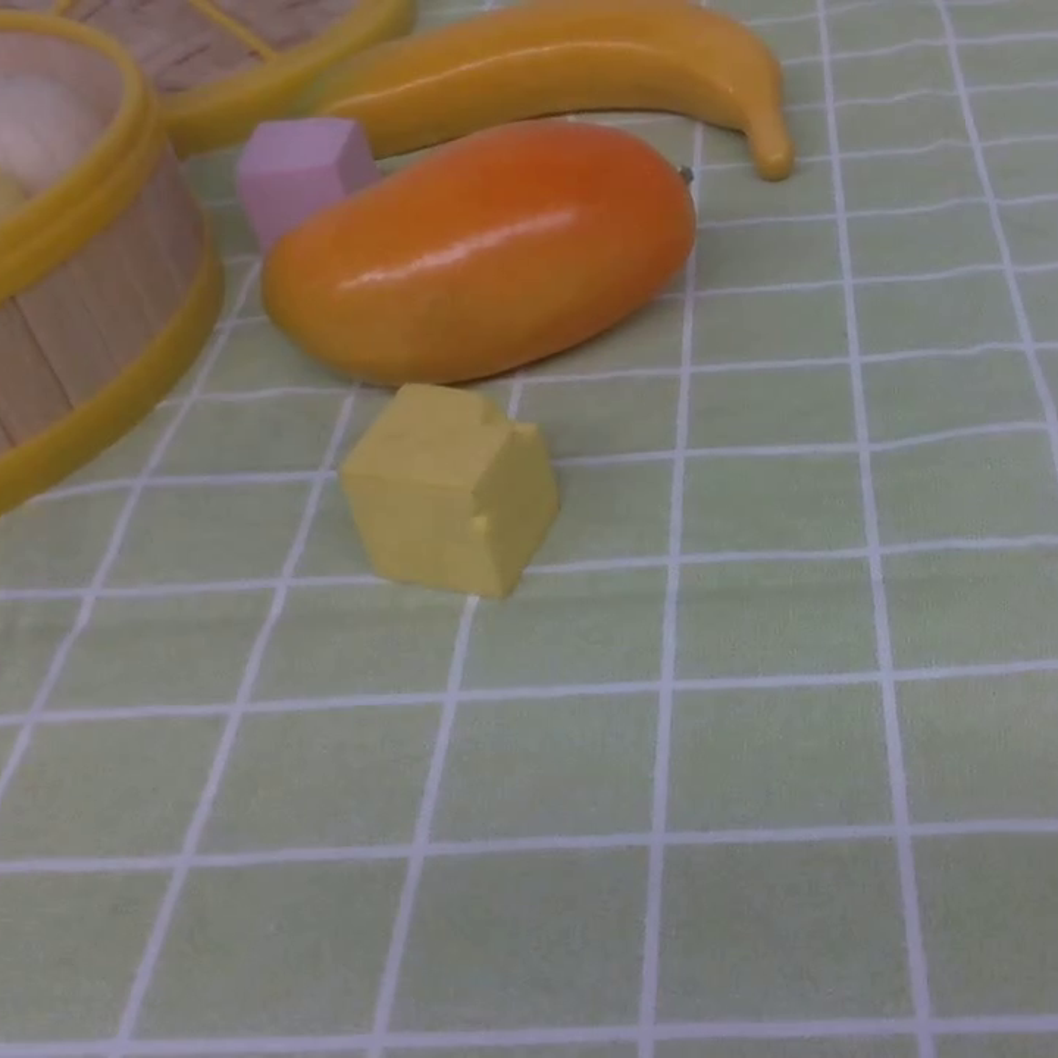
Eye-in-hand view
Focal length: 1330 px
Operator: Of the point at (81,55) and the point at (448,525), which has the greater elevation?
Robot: the point at (81,55)
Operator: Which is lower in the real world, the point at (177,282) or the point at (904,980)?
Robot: the point at (904,980)
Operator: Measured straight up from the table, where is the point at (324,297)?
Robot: 3.3 centimeters
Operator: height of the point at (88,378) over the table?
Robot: 1.9 centimeters
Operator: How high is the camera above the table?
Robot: 21.6 centimeters
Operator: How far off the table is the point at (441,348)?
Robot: 1.8 centimeters
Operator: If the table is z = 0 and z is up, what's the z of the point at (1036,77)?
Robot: 0.0 centimeters
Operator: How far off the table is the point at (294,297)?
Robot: 3.2 centimeters
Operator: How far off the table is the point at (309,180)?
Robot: 3.1 centimeters
